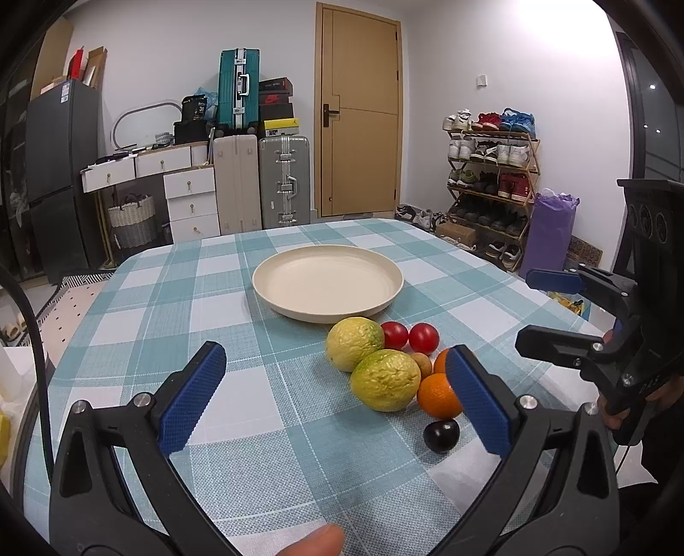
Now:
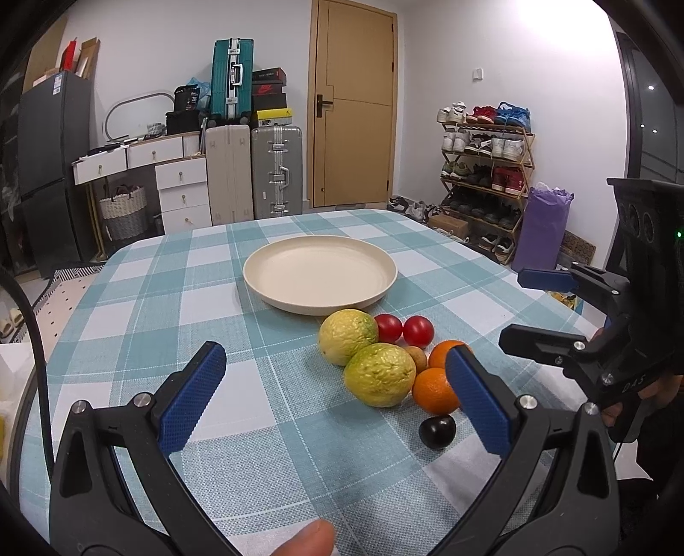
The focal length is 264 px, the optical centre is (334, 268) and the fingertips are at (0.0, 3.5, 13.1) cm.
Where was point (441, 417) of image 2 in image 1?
[445, 421]
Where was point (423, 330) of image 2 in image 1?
[428, 337]
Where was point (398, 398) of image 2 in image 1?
[403, 403]
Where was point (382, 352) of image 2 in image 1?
[387, 358]
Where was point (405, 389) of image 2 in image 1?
[410, 394]
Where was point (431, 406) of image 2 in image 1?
[435, 411]
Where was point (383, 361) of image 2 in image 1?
[388, 366]
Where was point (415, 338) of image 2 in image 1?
[420, 344]
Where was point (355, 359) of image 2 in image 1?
[361, 365]
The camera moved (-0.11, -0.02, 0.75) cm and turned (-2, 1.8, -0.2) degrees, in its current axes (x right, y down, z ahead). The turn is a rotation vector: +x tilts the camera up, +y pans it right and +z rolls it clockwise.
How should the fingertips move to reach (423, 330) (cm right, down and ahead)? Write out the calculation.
Same point in image 1: (428, 337)
Lens distortion: small
Without the rotation = (428, 337) rotated by (2, -1.8, 0.2) degrees = (418, 327)
Parallax in x = 418 - 423 = -5 px, too small to triangulate
Estimated depth ≈ 25.3 cm
Right of the camera ≈ 9.0 cm
Down from the camera ≈ 6.4 cm
From the fingertips = (right, down, depth) - fingertips = (9.0, 6.4, 25.3) - (0.0, 3.5, 13.1) = (9.0, 2.9, 12.2) cm
Would the fingertips close on that exact spot? no
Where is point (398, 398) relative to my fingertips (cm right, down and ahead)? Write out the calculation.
Same point in image 1: (403, 403)
Lens distortion: too large to triangulate
Estimated depth ≈ 18.1 cm
Right of the camera ≈ 4.9 cm
Down from the camera ≈ 10.0 cm
From the fingertips = (right, down, depth) - fingertips = (4.9, 10.0, 18.1) - (0.0, 3.5, 13.1) = (4.9, 6.5, 5.0) cm
Would the fingertips close on that exact spot? no
